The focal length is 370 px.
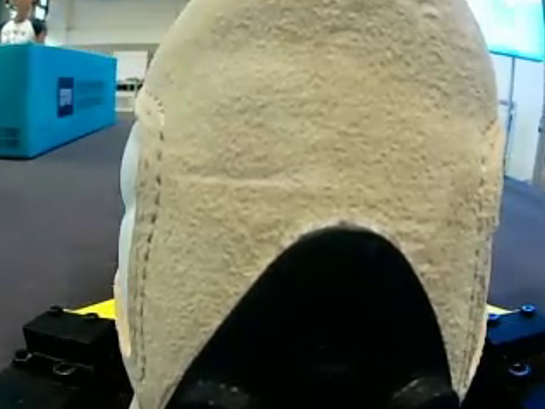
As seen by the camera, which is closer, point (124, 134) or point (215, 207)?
point (215, 207)

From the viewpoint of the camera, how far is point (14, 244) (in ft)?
0.593

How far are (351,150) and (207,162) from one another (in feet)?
0.069

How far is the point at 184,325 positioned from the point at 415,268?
35mm

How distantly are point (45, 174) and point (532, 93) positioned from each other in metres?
3.555

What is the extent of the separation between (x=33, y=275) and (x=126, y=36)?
6980 mm

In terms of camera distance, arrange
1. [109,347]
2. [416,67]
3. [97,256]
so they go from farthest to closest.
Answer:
[97,256], [109,347], [416,67]

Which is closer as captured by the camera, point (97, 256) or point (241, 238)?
point (241, 238)

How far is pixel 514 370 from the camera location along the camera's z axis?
55 millimetres

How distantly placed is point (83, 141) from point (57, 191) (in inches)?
9.69

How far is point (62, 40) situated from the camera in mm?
5572

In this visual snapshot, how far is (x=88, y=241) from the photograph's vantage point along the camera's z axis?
0.668 ft

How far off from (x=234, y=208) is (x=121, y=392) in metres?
0.057

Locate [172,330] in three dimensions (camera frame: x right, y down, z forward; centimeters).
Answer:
(-1.5, 2.0, 5.3)

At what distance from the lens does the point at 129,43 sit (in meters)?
5.909

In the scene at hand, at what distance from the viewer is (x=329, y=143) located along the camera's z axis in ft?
0.165

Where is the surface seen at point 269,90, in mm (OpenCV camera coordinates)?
(-1, -16, 50)

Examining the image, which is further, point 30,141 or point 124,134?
point 124,134

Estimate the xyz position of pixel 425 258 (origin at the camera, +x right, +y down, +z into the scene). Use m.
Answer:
(0.023, 0.009, 0.051)

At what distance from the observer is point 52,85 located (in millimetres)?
397

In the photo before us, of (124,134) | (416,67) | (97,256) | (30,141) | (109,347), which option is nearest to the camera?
(416,67)

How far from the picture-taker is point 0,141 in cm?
35.0

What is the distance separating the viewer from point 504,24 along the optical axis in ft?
5.188
